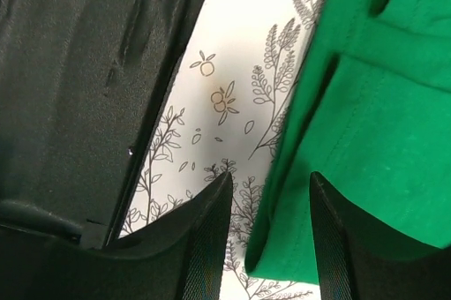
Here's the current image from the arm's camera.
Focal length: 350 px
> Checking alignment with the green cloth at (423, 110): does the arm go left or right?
Right
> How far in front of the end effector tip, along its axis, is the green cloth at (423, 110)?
28 millimeters
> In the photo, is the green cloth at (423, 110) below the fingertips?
No
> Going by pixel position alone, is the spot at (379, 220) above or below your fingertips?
Below
